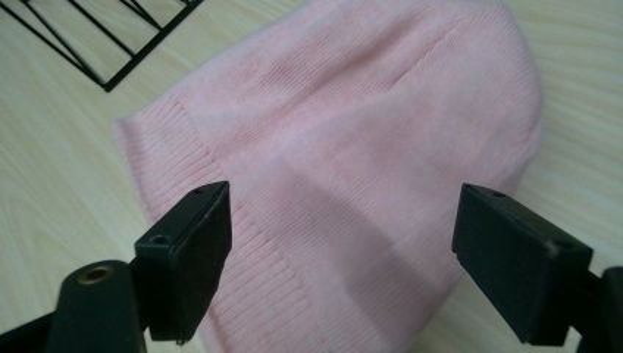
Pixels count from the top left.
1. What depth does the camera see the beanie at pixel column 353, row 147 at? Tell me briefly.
Depth: 6.8 in.
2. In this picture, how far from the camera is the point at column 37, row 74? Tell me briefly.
Estimated at 11.1 in.
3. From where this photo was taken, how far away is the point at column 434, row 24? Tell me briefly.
6.9 in or so.
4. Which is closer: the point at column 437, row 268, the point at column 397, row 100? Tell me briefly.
The point at column 437, row 268.
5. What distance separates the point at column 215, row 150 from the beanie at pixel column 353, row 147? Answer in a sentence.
I get 3.1 in.
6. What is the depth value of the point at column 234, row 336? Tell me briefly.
Approximately 5.5 in.
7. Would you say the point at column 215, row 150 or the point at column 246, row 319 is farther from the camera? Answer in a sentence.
That would be the point at column 215, row 150.
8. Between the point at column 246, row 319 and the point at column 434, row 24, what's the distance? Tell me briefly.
Straight line: 7.1 in.
